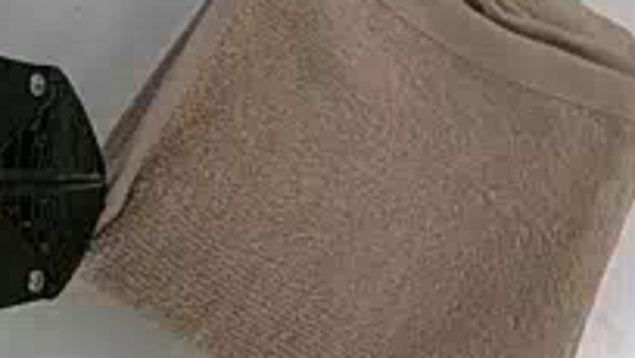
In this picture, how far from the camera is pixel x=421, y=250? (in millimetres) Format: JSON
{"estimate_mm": 270}
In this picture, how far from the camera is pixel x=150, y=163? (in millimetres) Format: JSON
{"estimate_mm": 234}
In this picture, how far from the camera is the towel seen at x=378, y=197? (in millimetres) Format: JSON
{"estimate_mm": 268}
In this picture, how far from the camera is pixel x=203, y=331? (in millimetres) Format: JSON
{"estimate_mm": 224}
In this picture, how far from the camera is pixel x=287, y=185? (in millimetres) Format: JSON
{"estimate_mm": 254}
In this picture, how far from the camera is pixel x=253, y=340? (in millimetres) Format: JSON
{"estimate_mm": 232}
